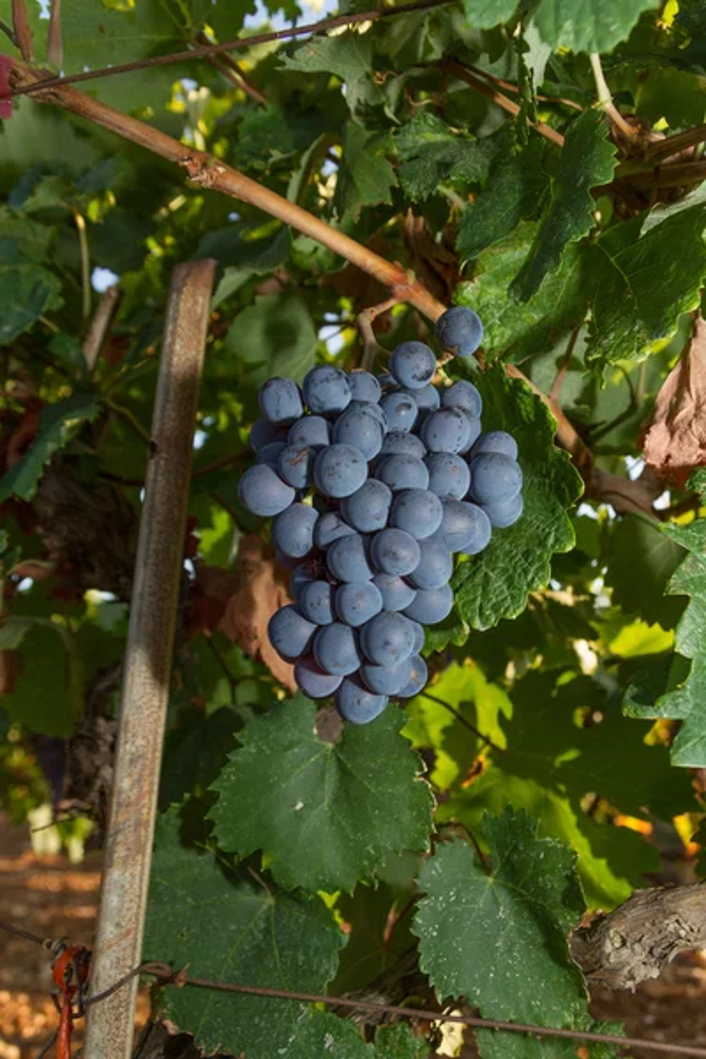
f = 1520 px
**Question:** Which sits further from the lens, point (653,323) or point (302,140)?
**Answer:** Point (302,140)

**Question:** Which sits further from the lens, the dried brown leaf seen at (256,608) or the bunch of grapes?
**Answer:** The dried brown leaf

**Question:** Which sits further from the lens, point (11,235) or the green grape leaf seen at (540,516)?
**Answer:** Point (11,235)

**Question:** In three-dimensional space, how far apart are the green grape leaf seen at (540,516) and the bunch of grapes seen at (375,512)? (in inches)
**Answer:** About 2.7 in

**Question:** So how far away from us is point (689,456) in this picture? (in inches)
**Answer:** About 21.6 in

**Question:** How far is it from point (653,323) over to the dried brown leaf seen at (256,608)? (in inches)
**Answer:** About 9.1 in

**Question:** Can you estimate how far point (11,235) is from point (689,456)? (in inches)
**Answer:** About 14.6 in

